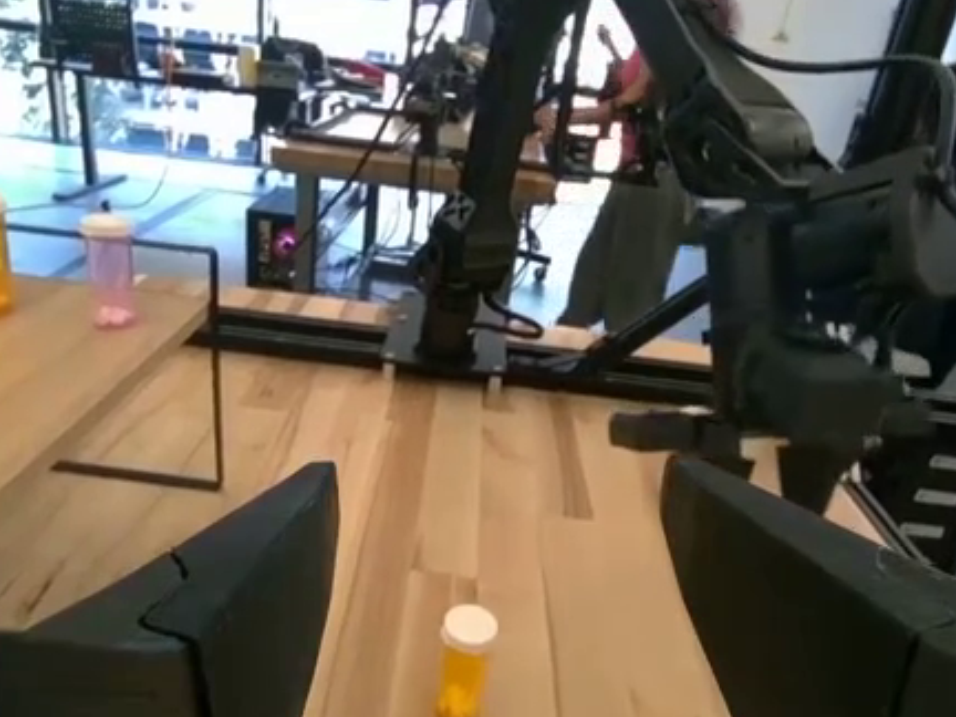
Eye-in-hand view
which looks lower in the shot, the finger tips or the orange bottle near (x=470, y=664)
the orange bottle near (x=470, y=664)
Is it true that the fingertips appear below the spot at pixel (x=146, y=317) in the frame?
yes
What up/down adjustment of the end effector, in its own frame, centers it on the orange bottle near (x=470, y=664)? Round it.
20 cm down
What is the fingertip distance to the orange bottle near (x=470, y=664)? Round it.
27 cm
